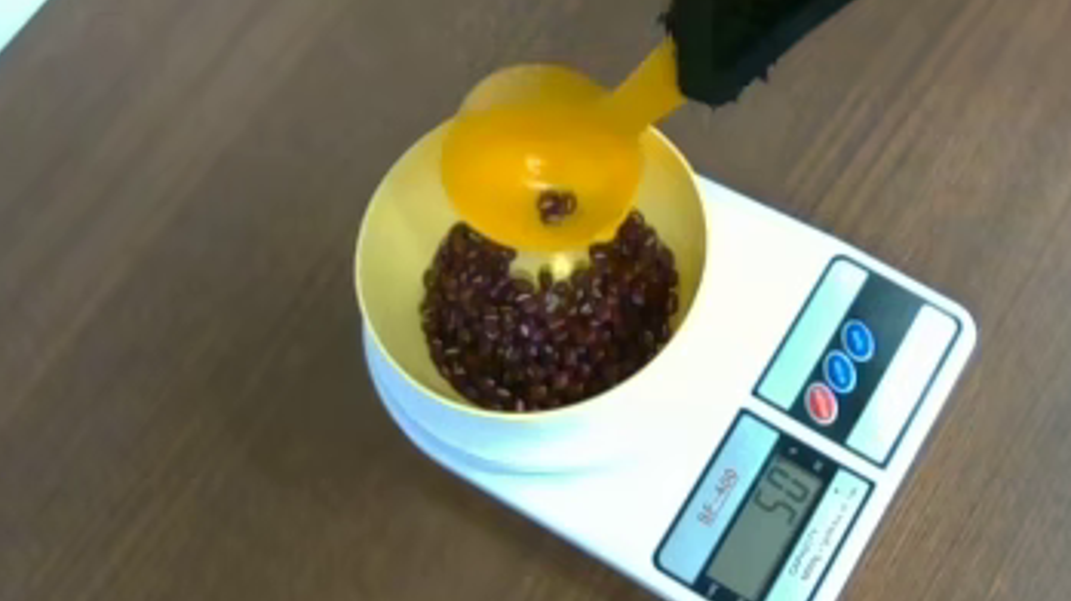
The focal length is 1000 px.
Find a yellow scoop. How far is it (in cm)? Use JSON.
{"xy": [544, 151], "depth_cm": 31.8}
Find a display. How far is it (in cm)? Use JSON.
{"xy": [756, 544], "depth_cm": 35.5}
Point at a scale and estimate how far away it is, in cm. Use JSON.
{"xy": [811, 363], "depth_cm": 37.2}
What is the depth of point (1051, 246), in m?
0.399
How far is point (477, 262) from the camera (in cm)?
36.9
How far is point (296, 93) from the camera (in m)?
0.469
